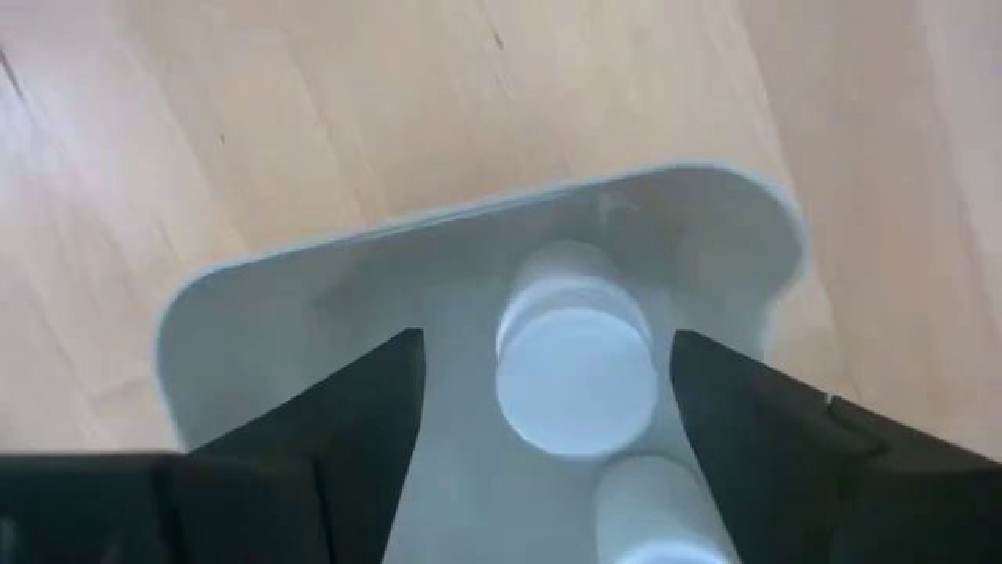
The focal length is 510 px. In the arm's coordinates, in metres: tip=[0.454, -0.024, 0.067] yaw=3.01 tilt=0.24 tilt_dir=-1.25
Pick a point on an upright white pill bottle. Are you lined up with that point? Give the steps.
Upright white pill bottle: at (575, 368)
Going straight down, the gripper lands at: (550, 368)
Gap right in the image ≈ 0.006 m
Gap up in the image ≈ 0.001 m
Image right, in the arm's axes = (cos(yaw), sin(yaw)) = (cos(3.01), sin(3.01)) = (-0.991, 0.131)
Image up, in the arm's axes = (-sin(yaw), cos(yaw)) = (-0.131, -0.991)
Move = gap right × image right + gap up × image up = 0.006 × (-0.991, 0.131) + 0.001 × (-0.131, -0.991) = (-0.006, 0.000) m
Goal = tip + move = (0.454, -0.024) + (-0.006, 0.000) = (0.448, -0.024) m
Length of the move = √((-0.006)² + 0.000²) = 0.006 m
Lined up (within 0.02 m)? 0.006 < 0.02, so yes
